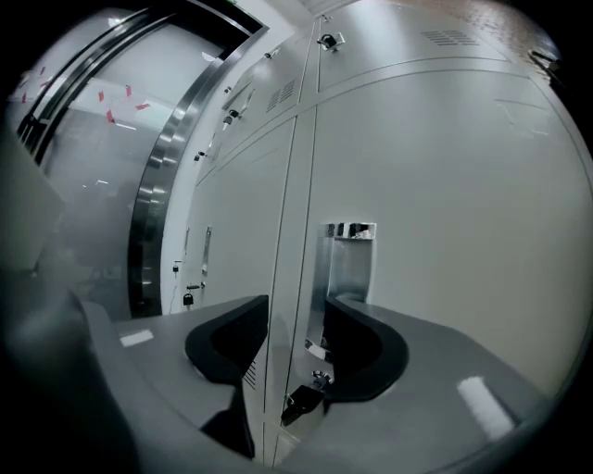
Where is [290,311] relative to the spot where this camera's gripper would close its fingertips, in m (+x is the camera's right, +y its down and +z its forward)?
(0.001, 0.016, 0.009)

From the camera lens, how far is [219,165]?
32.4cm

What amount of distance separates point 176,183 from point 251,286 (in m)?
0.623

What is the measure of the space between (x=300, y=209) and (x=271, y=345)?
14.2 centimetres

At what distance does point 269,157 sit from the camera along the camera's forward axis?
174mm

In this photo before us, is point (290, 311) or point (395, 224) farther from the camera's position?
point (290, 311)

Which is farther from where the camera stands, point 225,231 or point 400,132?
point 225,231

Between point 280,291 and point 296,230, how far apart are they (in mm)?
60

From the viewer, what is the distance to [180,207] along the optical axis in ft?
1.588

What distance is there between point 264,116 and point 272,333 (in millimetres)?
341

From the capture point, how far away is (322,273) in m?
0.105

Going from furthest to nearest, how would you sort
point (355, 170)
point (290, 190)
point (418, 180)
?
point (290, 190) → point (355, 170) → point (418, 180)

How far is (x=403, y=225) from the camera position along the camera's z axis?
7.2cm

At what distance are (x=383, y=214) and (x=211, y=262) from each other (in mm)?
283

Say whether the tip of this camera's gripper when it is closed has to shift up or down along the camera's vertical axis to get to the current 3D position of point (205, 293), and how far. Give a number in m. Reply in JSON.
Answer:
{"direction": "down", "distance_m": 0.075}

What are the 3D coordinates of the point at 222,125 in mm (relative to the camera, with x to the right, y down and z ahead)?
(-288, -423, 426)

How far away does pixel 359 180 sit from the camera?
3.70 inches

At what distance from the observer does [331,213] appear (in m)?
0.105

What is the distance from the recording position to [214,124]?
0.530m

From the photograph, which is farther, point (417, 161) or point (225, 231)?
point (225, 231)

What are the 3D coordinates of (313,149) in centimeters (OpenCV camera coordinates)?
(1.7, -8.5, 12.7)

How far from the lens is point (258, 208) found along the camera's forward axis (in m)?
0.168

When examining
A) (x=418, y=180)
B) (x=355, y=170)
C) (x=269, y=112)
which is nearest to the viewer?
(x=418, y=180)

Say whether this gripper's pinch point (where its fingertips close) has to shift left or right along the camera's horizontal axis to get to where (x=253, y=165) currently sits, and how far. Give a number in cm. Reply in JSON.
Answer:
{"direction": "left", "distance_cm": 6.0}

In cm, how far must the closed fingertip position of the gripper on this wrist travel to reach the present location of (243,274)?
8.7

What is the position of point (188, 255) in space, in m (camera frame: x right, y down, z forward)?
(-0.356, 0.069, 0.392)
